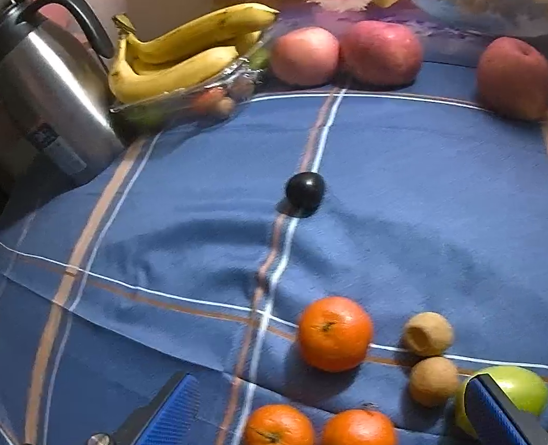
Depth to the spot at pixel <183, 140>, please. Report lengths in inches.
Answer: 13.1 inches
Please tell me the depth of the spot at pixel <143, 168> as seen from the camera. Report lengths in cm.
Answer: 33.2 centimetres
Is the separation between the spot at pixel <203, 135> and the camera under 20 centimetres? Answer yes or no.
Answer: no
